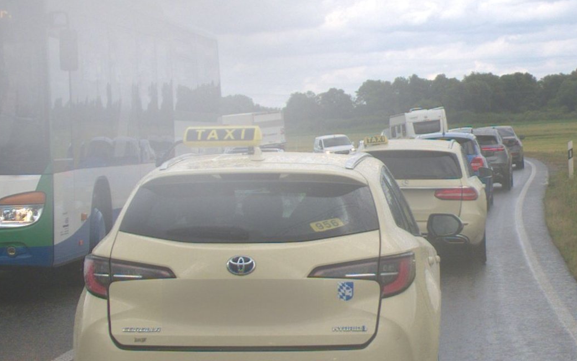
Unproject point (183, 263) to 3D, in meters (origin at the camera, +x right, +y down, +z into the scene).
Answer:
(-0.46, 0.36, 8.35)

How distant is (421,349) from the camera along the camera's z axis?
27.2 ft

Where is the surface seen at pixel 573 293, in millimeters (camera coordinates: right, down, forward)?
(2791, 1095, 18489)

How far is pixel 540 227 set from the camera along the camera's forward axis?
29765mm

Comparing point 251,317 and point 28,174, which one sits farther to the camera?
point 28,174

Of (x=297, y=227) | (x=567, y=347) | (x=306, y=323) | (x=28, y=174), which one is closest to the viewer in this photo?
(x=306, y=323)

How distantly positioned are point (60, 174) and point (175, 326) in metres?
9.67

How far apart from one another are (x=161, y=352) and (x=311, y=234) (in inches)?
83.6

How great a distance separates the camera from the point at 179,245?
8489 mm

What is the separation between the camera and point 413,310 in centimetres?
837

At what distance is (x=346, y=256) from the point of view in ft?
27.4

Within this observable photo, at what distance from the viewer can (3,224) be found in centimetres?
1781

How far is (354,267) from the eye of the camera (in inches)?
328

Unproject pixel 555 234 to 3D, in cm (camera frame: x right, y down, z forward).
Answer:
(393, 79, 2789)

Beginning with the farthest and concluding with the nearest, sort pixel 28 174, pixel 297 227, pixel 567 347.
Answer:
pixel 28 174 → pixel 567 347 → pixel 297 227

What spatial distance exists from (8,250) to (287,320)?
32.1 ft

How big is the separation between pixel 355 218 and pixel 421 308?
77 centimetres

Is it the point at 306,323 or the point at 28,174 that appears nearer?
the point at 306,323

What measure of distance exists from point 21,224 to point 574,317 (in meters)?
5.30

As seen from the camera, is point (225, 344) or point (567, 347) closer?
point (225, 344)

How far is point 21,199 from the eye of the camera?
17.7m

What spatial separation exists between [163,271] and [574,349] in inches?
239

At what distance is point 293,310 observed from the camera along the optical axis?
8.29 m
